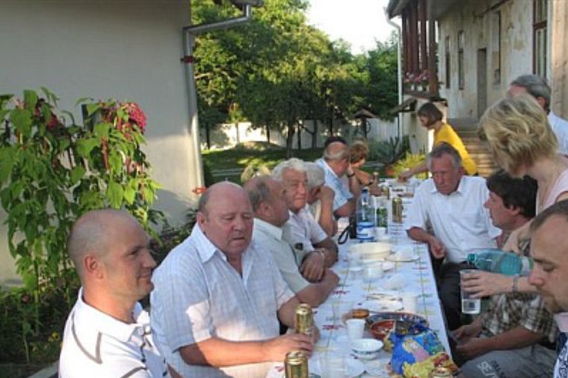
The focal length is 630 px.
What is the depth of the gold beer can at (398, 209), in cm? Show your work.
Edge pixels: (396, 196), (397, 223)
Physical size: about 23.8 cm
Apparent size = sqrt((397 - 396)^2 + (223 - 196)^2) = 27 px
Depth = focal length * physical size / apparent size = 630 * 23.8 / 27 = 555.3 cm
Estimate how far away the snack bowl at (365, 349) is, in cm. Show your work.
Edge pixels: (351, 346), (383, 347)
Physical size: about 12.0 cm
Apparent size = sqrt((383 - 351)^2 + (347 - 346)^2) = 32 px
Depth = focal length * physical size / apparent size = 630 * 12.0 / 32 = 236.2 cm
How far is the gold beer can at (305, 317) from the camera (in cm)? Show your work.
Edge pixels: (305, 303), (303, 334)
Physical size: about 12.1 cm
Apparent size = sqrt((305 - 303)^2 + (334 - 303)^2) = 31 px
Depth = focal length * physical size / apparent size = 630 * 12.1 / 31 = 245.9 cm
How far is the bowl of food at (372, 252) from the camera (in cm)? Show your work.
Edge pixels: (349, 250), (390, 250)
Physical size: about 26.6 cm
Apparent size = 390 - 349 = 41 px
Depth = focal length * physical size / apparent size = 630 * 26.6 / 41 = 408.7 cm
